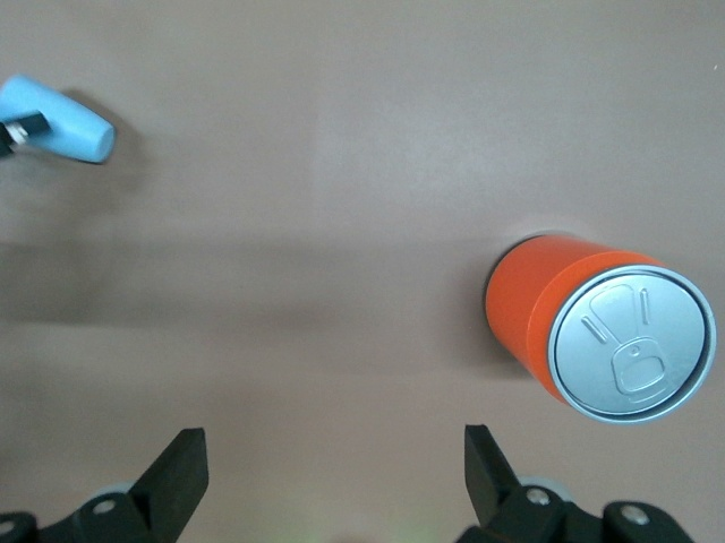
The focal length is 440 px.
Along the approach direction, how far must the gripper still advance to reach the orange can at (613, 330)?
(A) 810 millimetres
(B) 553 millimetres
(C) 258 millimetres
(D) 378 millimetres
C

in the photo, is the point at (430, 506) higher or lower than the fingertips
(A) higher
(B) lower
B

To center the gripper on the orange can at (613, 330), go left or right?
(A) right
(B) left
A

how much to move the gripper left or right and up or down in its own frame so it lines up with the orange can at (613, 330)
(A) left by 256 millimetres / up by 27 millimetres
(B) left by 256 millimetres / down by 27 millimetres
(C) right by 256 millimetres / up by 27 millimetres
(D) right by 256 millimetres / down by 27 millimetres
D

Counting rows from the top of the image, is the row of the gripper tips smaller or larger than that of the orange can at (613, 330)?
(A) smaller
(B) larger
B

